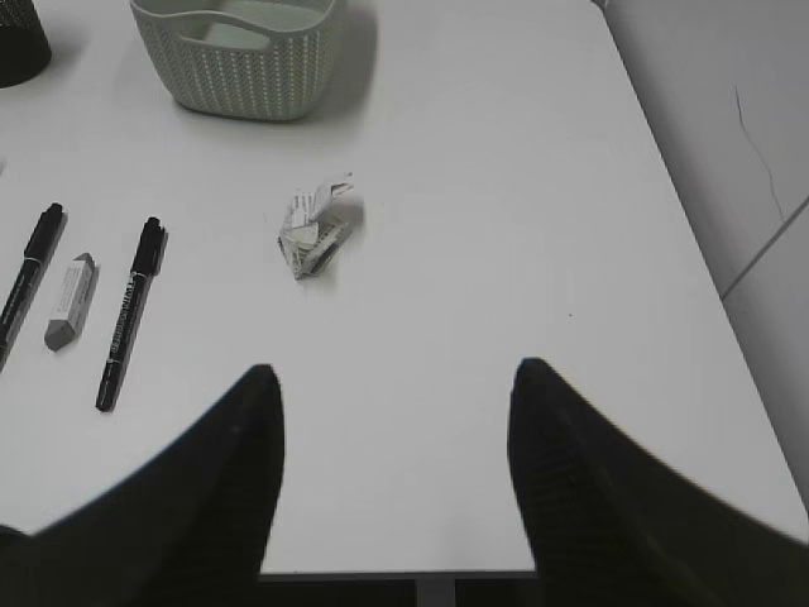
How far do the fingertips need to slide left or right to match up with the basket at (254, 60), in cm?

Left: 9.7 centimetres

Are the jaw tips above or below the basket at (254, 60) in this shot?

Below

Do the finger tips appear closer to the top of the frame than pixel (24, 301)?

No

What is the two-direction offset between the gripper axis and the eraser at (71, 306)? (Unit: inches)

Left: 7.5 inches / down: 3.7 inches

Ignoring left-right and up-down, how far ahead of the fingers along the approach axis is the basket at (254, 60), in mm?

375 millimetres

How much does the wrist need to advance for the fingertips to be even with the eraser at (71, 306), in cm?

23.6 centimetres

